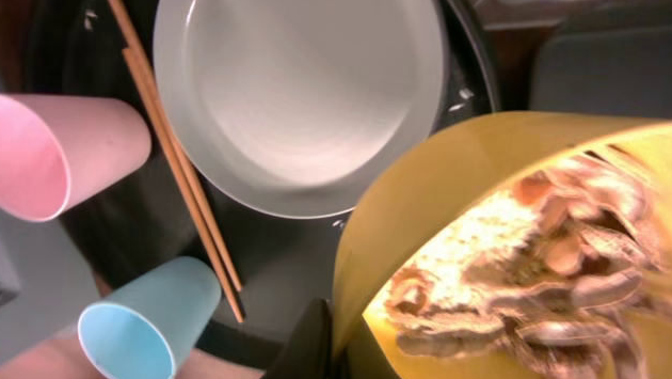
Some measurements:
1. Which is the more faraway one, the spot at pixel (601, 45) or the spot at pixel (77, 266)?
spot at pixel (77, 266)
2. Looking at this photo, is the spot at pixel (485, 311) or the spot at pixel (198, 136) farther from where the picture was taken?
spot at pixel (198, 136)
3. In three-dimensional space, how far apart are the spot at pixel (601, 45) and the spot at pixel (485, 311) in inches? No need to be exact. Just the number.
6
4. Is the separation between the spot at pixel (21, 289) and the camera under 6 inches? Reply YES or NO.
NO.
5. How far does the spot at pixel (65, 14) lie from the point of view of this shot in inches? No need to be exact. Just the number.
10
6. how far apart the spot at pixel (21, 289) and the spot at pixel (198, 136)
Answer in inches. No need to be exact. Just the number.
8
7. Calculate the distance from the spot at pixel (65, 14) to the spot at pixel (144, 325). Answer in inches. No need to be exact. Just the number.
10
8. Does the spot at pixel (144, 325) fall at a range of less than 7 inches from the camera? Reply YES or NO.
NO.
